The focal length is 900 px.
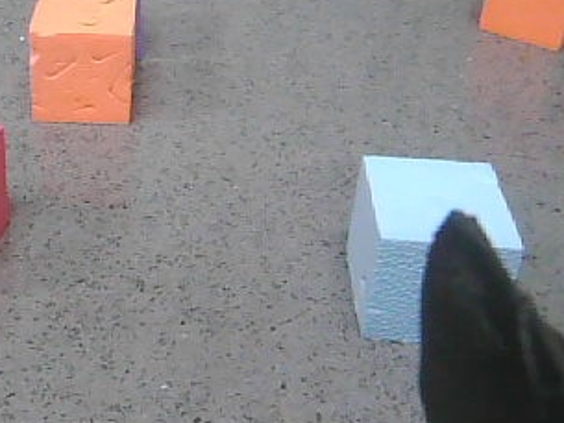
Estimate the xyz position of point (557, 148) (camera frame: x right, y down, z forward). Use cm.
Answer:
(16.4, -3.9, 56.7)

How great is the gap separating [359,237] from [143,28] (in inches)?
11.41

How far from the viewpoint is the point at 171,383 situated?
39.2 cm

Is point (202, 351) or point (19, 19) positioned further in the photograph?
point (19, 19)

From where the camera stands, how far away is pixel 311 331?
42.5 centimetres

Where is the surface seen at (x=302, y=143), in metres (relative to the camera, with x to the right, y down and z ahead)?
(0.012, -0.041, 0.546)

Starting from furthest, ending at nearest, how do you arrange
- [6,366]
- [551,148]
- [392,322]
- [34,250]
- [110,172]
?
[551,148], [110,172], [34,250], [392,322], [6,366]

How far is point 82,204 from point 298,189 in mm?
120

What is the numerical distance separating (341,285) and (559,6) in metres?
0.31

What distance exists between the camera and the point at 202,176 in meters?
0.51

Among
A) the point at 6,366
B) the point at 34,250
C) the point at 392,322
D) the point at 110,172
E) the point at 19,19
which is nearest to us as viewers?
the point at 6,366

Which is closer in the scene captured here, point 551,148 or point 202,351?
point 202,351

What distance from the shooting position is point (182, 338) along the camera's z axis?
41.2 centimetres

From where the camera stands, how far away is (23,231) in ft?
1.50

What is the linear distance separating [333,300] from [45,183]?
0.561 ft

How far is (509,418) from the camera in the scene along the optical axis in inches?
3.74

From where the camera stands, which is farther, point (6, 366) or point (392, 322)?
point (392, 322)

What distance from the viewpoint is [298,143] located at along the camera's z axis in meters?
0.55

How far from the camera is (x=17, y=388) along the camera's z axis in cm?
38.0

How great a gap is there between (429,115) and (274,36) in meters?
0.14

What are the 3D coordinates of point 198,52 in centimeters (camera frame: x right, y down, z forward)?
(-5.7, -11.1, 62.3)

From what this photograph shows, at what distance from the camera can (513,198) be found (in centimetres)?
52.3

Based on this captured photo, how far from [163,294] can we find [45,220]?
0.269 feet
